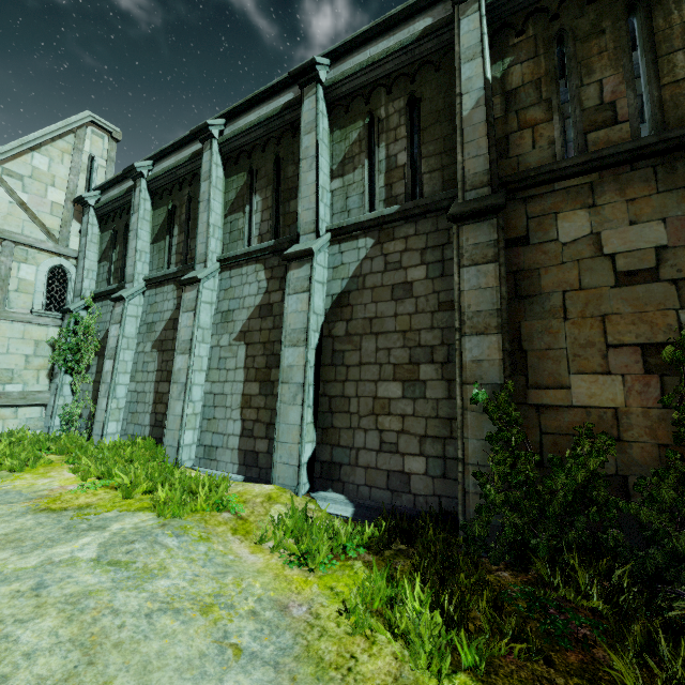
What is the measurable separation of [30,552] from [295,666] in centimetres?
321

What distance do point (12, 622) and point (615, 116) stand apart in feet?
30.6

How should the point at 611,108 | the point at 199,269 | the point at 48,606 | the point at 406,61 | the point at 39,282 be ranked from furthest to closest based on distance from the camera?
1. the point at 39,282
2. the point at 199,269
3. the point at 406,61
4. the point at 611,108
5. the point at 48,606

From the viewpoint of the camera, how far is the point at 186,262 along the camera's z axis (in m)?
10.8

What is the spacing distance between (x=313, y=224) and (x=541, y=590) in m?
7.22

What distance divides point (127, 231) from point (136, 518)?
11553 millimetres

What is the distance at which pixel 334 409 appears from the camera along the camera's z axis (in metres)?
6.88

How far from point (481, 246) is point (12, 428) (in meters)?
15.2

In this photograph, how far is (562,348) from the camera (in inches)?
202

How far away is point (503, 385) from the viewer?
497cm

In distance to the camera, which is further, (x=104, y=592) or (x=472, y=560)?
(x=472, y=560)

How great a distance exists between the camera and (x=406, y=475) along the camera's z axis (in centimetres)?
589

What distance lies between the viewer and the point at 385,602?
3473 millimetres

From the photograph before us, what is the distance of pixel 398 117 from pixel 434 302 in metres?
4.24

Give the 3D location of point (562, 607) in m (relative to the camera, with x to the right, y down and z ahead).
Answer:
(2.20, 2.65, 3.43)

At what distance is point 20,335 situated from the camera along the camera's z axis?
12.2 meters

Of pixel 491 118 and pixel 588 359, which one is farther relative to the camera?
pixel 491 118

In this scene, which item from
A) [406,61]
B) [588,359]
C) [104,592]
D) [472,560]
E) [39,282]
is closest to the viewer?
[104,592]

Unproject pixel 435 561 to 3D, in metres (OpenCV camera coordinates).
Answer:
(1.17, 2.78, 4.34)

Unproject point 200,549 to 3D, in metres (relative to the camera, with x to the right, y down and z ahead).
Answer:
(-1.76, 2.57, 4.25)

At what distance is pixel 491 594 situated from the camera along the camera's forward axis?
3369mm

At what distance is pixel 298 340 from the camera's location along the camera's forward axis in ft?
23.1

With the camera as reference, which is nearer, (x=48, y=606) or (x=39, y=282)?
(x=48, y=606)
